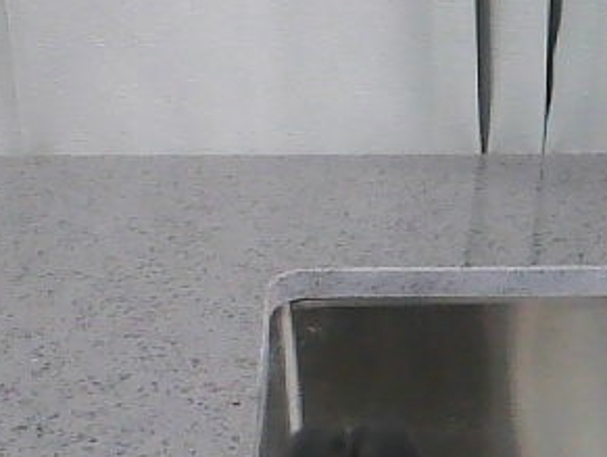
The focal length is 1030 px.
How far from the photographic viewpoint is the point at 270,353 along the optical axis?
1.309 feet

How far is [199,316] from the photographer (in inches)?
16.83

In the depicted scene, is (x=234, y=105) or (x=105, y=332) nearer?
(x=105, y=332)

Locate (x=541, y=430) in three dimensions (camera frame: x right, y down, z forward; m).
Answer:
(0.111, 0.094, 0.474)

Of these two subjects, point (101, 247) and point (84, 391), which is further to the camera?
point (101, 247)

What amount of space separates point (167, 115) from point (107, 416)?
0.293m

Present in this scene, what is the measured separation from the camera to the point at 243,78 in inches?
23.83

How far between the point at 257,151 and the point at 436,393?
222 mm

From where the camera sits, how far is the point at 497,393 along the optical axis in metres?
0.466

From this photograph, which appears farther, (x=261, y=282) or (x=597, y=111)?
(x=597, y=111)

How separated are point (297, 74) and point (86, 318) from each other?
9.14 inches

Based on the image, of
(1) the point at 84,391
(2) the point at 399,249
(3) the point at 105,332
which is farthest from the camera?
(2) the point at 399,249

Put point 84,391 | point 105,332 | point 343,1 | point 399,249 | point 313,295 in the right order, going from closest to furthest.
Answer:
point 84,391
point 105,332
point 313,295
point 399,249
point 343,1

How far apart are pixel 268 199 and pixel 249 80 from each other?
0.088m

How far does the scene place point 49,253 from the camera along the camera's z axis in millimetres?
492

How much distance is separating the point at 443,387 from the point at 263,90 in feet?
0.749

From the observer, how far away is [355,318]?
0.450m

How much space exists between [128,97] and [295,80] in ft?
0.326

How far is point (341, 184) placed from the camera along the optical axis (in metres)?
0.575

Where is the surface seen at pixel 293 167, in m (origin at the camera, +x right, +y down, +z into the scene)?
(-0.006, -0.035, 0.601)

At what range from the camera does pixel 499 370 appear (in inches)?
18.25

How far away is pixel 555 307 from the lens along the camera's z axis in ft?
1.502

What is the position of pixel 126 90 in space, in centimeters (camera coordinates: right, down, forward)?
(-10.4, -8.1, 61.2)
